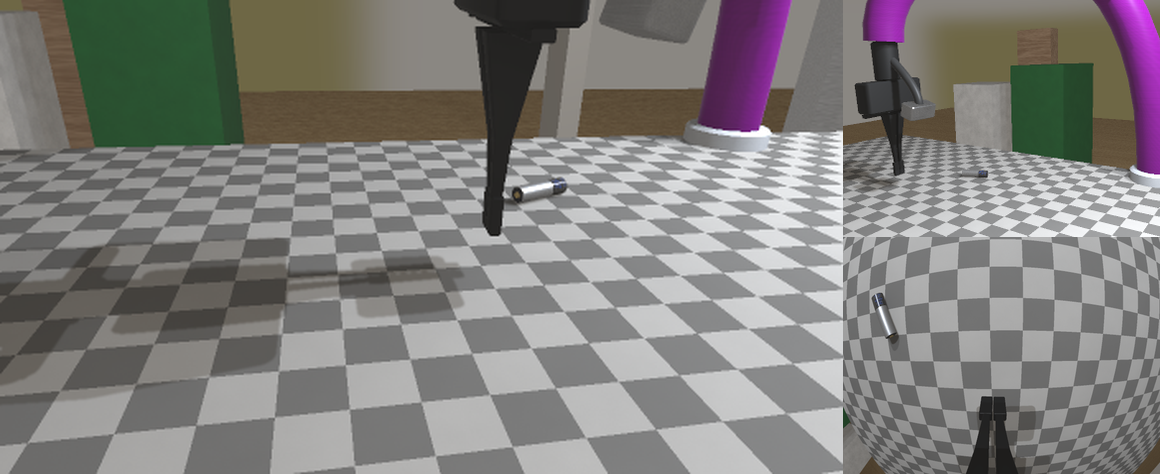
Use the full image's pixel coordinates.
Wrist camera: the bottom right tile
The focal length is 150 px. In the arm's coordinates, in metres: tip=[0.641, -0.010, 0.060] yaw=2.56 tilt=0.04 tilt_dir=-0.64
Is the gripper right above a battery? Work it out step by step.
Battery: pixel (883, 315)
Going straight down, the gripper lands at: (994, 386)
Offset right in the image ~ -0.115 m
Offset up in the image ~ 0.073 m
Image right, in the arm's axes = (cos(yaw), sin(yaw)) = (cos(2.56), sin(2.56)) = (-0.836, 0.549)
Image up, in the arm's axes = (-sin(yaw), cos(yaw)) = (-0.549, -0.836)
Move = offset right * image right + offset up * image up = -0.115 * (-0.836, 0.549) + 0.073 * (-0.549, -0.836) = (0.056, -0.124) m
Target = tip + move = (0.641, -0.010) + (0.056, -0.124) = (0.697, -0.134) m
Length of the move = sqrt(0.056**2 + (-0.124)**2) = 0.136 m
Lined up (within 0.02 m)? 0.136 >= 0.02, so no
